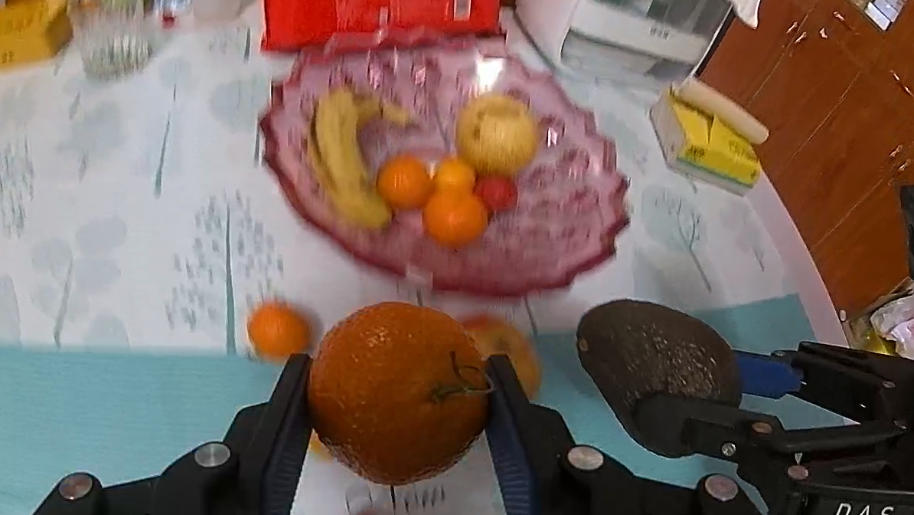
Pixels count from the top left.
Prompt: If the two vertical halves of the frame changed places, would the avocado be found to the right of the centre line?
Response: No

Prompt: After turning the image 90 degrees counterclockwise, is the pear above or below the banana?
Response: Above

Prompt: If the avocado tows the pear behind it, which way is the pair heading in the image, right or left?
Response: Right

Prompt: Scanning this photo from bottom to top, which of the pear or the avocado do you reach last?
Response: The pear

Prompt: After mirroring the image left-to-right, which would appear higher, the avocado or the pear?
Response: The pear

